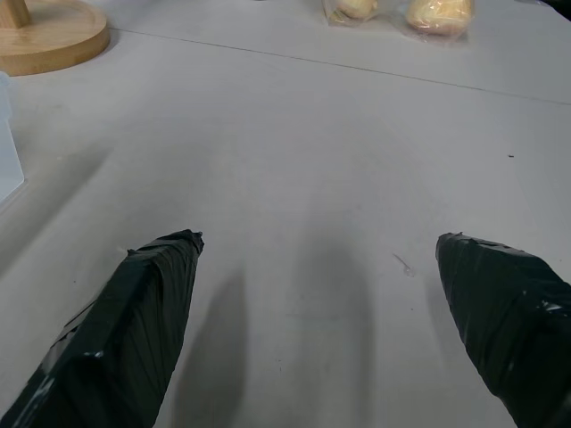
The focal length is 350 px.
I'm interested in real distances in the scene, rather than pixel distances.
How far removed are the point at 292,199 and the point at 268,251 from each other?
3.4 centimetres

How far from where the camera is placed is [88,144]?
0.580ft

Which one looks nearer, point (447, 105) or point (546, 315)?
point (546, 315)

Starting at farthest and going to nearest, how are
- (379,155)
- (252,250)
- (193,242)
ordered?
(379,155)
(252,250)
(193,242)

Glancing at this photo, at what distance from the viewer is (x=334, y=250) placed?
143 millimetres

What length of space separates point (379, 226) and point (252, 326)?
0.074 metres

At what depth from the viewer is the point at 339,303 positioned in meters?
0.125

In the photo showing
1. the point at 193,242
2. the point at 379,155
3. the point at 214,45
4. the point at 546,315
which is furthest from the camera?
the point at 214,45

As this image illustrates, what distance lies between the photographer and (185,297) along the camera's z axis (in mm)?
89

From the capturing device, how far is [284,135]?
0.657 feet

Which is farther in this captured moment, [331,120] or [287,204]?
[331,120]

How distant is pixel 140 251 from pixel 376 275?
0.091 m

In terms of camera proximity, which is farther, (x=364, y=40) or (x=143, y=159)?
(x=364, y=40)

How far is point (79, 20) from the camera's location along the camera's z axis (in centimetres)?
26.0

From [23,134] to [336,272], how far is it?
169mm

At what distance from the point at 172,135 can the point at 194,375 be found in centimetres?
13.0

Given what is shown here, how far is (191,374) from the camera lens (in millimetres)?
103

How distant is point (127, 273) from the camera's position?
6.9cm

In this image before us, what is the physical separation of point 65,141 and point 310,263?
0.139 m

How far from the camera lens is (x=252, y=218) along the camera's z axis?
15.1 centimetres

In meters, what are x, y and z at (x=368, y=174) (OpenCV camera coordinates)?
(0.046, -0.020, 0.182)

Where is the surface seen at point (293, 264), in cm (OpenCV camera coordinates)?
(0.5, 2.0, 13.6)

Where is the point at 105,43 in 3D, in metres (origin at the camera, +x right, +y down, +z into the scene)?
(-0.131, -0.128, 0.261)
